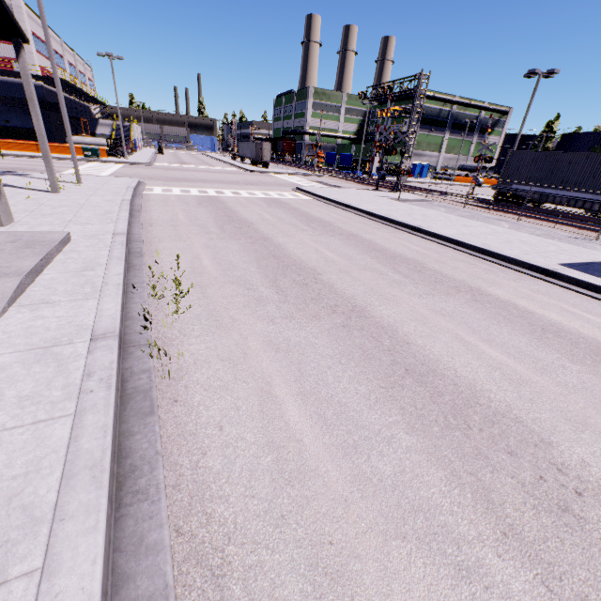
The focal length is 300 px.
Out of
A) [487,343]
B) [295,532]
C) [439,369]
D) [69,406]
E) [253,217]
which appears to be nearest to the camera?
[295,532]

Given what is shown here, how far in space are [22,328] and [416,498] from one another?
17.7 ft

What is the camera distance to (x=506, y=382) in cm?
448

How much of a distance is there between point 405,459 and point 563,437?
2.13 m

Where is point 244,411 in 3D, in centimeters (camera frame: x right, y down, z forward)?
(-66, 132, 357)

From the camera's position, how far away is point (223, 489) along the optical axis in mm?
2738

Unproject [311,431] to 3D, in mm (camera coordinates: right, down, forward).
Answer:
(122, 1481, 3396)

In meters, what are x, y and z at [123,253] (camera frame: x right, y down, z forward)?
(-4.23, -1.13, 7.18)

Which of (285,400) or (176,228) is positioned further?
(176,228)

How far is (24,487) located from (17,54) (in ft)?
52.2

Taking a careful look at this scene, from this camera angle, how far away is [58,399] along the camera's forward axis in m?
3.16

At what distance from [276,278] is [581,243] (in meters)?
15.4

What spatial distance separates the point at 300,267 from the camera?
324 inches

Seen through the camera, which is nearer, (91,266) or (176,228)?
(91,266)

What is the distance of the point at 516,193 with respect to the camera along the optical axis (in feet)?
76.7

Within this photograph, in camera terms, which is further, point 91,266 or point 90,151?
point 90,151

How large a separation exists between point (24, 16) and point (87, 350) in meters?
52.0

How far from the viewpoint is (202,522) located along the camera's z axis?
2.49m

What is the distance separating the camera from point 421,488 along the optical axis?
114 inches

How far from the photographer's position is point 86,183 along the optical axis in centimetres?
1650

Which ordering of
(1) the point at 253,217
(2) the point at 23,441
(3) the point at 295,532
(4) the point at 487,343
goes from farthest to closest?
(1) the point at 253,217 > (4) the point at 487,343 > (2) the point at 23,441 > (3) the point at 295,532

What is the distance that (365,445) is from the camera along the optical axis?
3.29 meters

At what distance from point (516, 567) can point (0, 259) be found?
862cm
